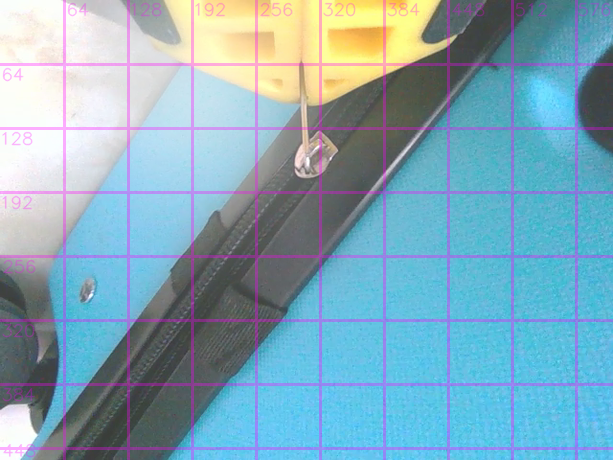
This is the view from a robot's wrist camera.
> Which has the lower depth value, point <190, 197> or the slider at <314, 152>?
the slider at <314, 152>
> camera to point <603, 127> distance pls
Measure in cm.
6.8 cm
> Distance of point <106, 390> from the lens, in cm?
11.0 cm
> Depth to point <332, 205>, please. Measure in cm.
9.2 cm
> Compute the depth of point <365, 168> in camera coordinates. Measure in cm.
9.0 cm
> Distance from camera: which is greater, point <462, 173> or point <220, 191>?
point <220, 191>
